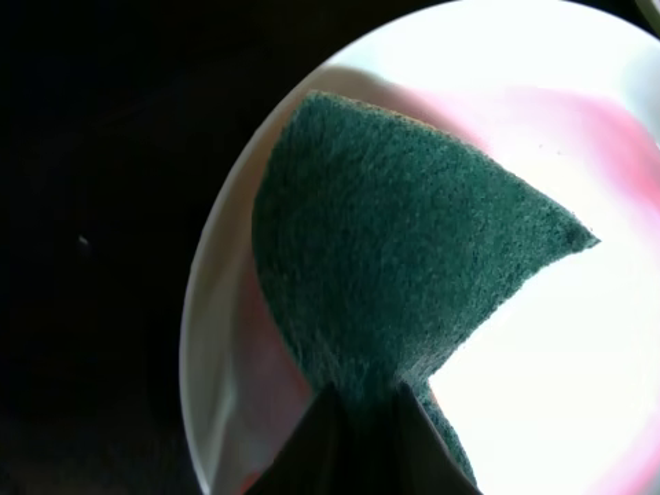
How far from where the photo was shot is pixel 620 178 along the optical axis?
14.4 centimetres

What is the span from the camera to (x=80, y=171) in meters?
0.119

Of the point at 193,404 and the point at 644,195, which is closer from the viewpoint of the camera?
the point at 193,404

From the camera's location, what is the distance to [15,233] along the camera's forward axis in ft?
0.383

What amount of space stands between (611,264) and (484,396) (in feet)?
0.210

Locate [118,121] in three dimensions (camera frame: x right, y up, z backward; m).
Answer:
(-0.055, 0.033, -0.120)

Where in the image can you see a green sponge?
(389, 261)

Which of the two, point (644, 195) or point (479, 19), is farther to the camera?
point (644, 195)

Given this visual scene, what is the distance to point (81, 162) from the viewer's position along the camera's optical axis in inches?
4.67

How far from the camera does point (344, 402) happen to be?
3.37 inches

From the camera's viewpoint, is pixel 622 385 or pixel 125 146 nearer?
pixel 125 146

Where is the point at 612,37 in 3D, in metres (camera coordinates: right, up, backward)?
(0.084, 0.063, -0.126)

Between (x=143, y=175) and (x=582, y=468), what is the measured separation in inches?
6.57

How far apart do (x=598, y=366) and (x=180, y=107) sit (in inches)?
6.11

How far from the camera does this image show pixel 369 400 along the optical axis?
0.266 ft

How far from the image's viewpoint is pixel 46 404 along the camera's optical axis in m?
0.119

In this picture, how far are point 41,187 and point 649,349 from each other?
0.196 metres

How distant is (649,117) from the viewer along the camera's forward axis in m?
0.140
